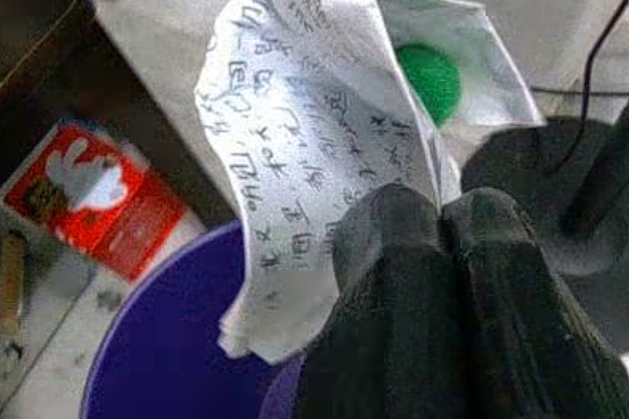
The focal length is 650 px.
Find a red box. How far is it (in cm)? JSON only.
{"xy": [99, 198], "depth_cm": 69.2}
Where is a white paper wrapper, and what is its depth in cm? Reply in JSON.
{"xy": [314, 118], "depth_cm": 13.3}
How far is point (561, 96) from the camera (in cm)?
82.4
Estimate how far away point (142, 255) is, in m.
0.770
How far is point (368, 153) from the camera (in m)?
0.134
